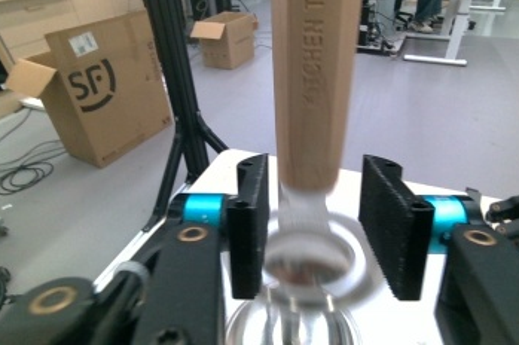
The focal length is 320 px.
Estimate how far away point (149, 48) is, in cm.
165.6
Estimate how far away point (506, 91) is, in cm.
238.0
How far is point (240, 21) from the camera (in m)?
2.68
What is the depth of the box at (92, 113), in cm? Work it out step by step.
Real size ≈ 63.6 cm
Endpoints: (71, 28), (105, 164)
Size in pixels = √((105 − 71)² + (164 − 28)²) = 140 px
Depth = focal length × real size ÷ size in pixels = 320 × 63.6 ÷ 140 = 145.4 cm
